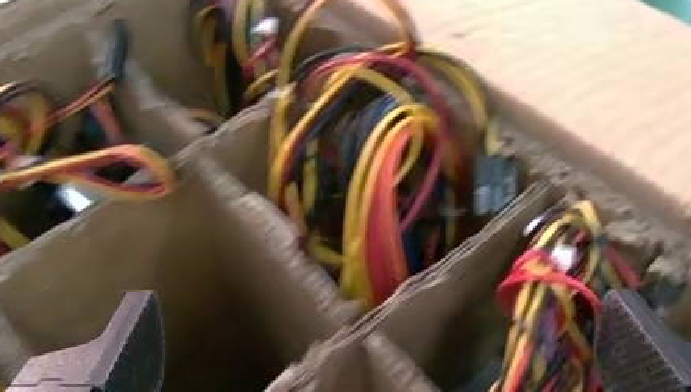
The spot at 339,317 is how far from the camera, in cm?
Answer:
Depth: 19.8 cm.
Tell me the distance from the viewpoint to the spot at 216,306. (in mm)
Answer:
Depth: 285 mm.
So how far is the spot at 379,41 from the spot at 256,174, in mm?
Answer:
Estimated: 69 mm.
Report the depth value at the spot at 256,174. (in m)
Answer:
Close to 0.254 m.
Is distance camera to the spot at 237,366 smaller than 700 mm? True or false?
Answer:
true
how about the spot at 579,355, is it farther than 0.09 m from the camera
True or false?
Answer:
true
